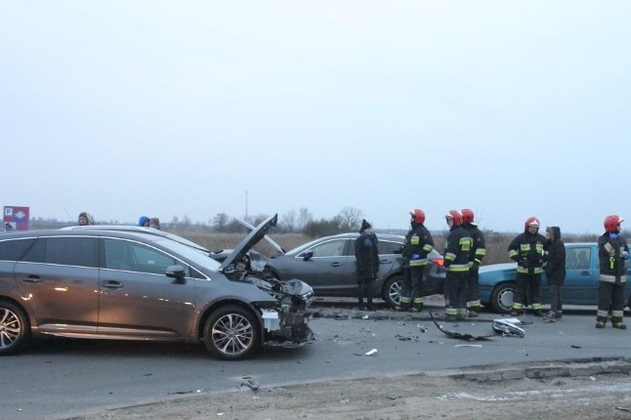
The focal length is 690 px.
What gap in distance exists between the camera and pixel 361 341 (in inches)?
395

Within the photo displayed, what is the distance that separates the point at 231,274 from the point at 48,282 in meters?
2.29

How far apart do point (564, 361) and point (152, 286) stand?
5.21 metres

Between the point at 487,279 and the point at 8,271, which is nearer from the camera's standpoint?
the point at 8,271

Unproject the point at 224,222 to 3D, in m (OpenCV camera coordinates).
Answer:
(-2.45, 0.33, 18.38)

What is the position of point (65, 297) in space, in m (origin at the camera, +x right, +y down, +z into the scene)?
(-3.11, 1.09, 8.50)

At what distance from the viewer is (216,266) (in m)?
9.12

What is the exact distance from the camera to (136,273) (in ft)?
28.3

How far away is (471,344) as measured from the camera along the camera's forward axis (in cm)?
996

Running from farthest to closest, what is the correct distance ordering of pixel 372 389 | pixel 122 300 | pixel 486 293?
pixel 486 293, pixel 122 300, pixel 372 389

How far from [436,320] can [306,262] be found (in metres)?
3.22

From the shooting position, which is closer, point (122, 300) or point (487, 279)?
point (122, 300)

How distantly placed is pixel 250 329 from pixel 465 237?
17.6ft

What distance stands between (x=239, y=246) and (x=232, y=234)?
20.4m

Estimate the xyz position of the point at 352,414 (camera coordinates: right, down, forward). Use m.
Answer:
(0.32, 1.80, 5.98)

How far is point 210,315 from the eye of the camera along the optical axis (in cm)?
849

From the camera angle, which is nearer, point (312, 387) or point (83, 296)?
point (312, 387)

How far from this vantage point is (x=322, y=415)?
597 centimetres

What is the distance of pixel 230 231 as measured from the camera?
2291 cm

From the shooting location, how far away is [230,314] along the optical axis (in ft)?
27.8

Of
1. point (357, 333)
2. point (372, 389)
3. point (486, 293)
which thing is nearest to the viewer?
point (372, 389)

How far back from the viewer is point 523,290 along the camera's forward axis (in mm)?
12982

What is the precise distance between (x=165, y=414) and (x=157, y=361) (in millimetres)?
2483
